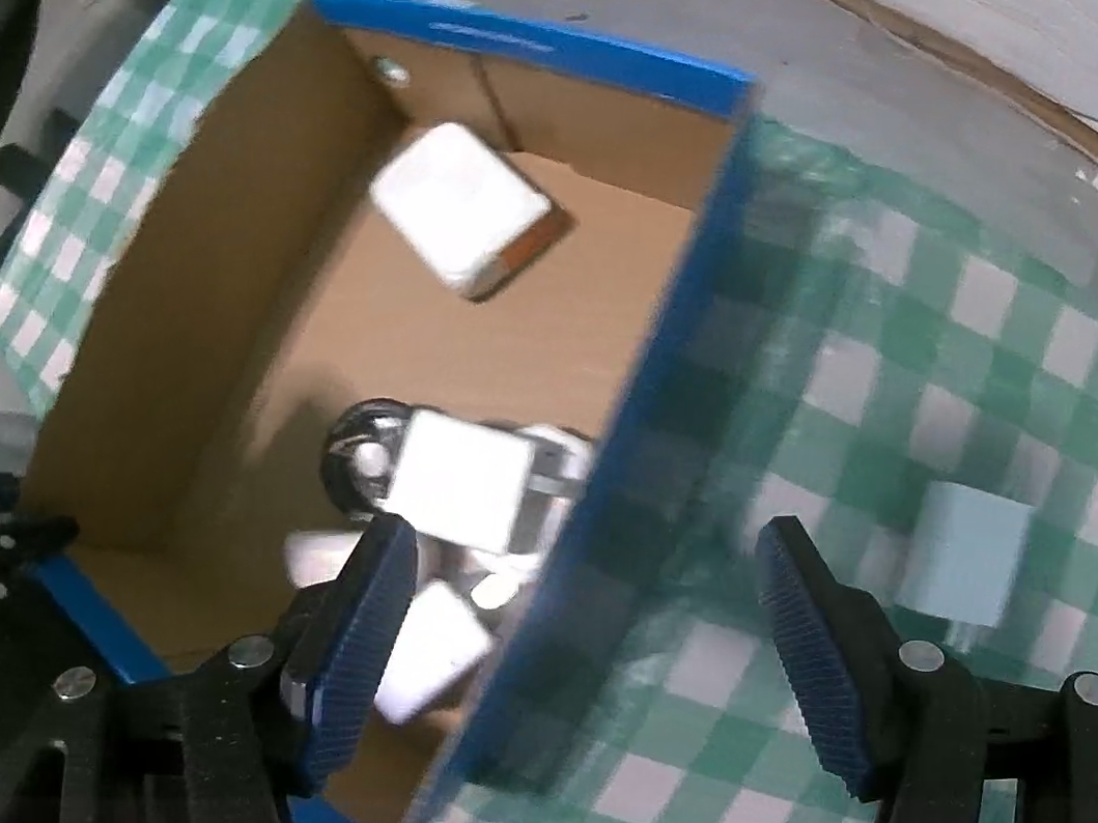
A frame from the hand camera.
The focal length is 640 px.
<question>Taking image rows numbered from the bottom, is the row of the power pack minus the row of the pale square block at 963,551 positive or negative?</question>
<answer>Positive.</answer>
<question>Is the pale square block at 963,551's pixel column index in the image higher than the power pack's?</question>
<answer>Yes.</answer>
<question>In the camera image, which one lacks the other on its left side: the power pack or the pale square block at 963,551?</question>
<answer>The power pack.</answer>
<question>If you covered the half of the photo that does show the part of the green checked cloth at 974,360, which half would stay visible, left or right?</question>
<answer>Left.</answer>
